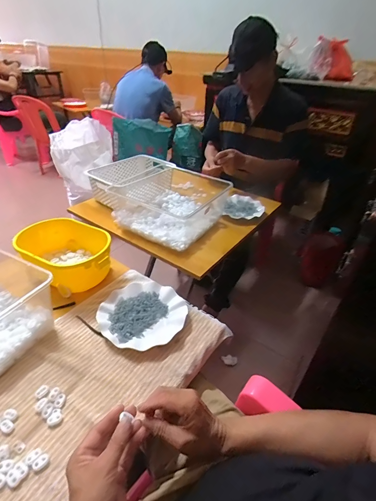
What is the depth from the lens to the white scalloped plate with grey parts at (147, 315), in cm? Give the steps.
Opposite edges: (95, 316), (187, 315)
Physical span across the line of sight ≈ 20.0 cm
Span in pixels = sqrt((187 - 95)^2 + (316 - 315)^2) = 92 px
Focal length ≈ 280 px
Distance from the camera = focal length * physical span / span in pixels = 280 * 20.0 / 92 = 60.9 cm
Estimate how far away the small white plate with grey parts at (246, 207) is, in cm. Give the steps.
Opposite edges: (224, 204), (264, 211)
Physical span across the line of sight ≈ 15.8 cm
Span in pixels = sqrt((264 - 224)^2 + (211 - 204)^2) = 41 px
Distance from the camera = focal length * physical span / span in pixels = 280 * 15.8 / 41 = 107.9 cm
